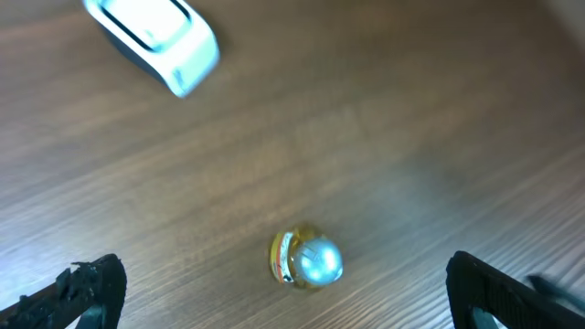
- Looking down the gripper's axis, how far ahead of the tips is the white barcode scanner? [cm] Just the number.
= 30.6
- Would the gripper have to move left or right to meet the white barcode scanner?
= left
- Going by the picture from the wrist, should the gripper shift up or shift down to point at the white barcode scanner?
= up
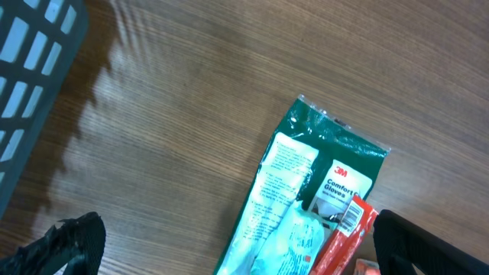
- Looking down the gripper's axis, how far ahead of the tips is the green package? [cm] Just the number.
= 16.0
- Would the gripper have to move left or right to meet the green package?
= right
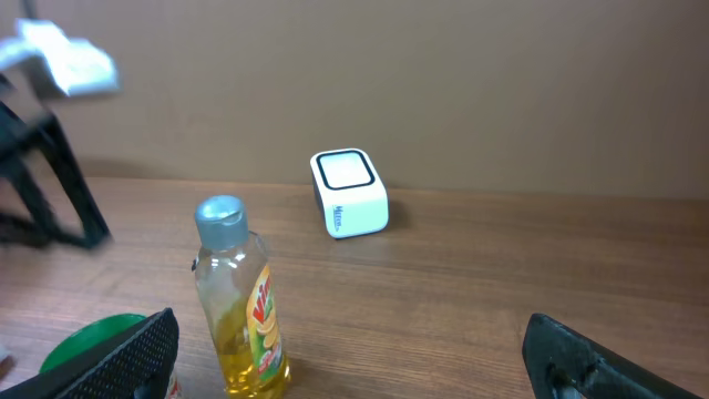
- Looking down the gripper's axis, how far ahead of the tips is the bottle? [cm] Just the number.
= 11.4
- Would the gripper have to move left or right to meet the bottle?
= left
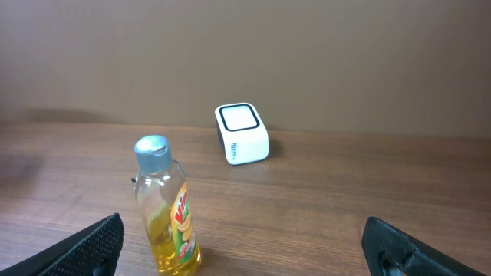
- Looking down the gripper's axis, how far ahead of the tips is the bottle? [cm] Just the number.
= 11.4
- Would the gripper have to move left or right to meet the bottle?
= left
